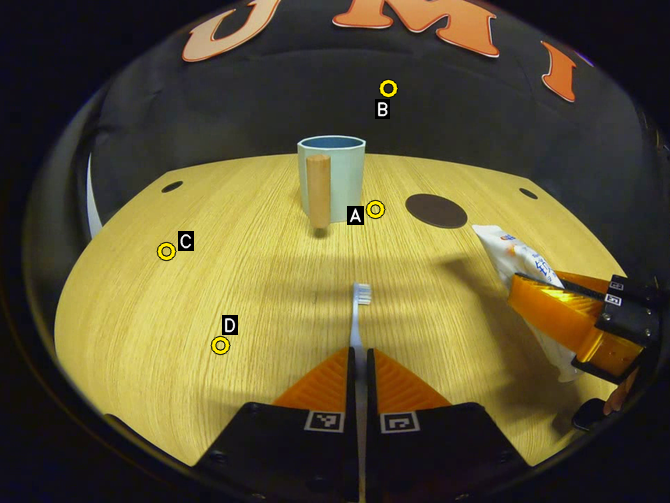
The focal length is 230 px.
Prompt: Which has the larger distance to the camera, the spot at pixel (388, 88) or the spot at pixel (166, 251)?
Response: The spot at pixel (388, 88).

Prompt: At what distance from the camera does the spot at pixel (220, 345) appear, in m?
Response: 0.16 m.

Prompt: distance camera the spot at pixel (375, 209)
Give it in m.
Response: 0.30 m.

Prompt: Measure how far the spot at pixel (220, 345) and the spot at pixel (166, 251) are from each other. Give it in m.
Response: 0.18 m.

